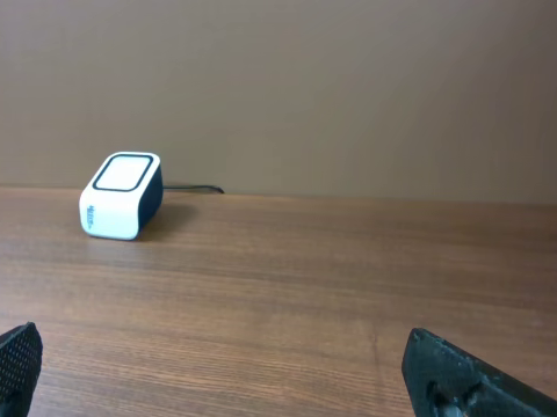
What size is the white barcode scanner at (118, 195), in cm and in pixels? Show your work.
Real span ≈ 11.1 cm
Edges: (81, 195), (161, 195)
Span in pixels = 161 - 81 = 80 px
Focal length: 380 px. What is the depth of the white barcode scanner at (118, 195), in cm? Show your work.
Depth = focal length * real span / span in pixels = 380 * 11.1 / 80 = 52.7 cm
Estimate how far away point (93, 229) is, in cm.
51.9
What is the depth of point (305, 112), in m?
0.561
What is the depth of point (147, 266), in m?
0.454
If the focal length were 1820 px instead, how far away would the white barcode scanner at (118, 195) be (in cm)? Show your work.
Depth = focal length * real span / span in pixels = 1820 * 11.1 / 80 = 252.5 cm
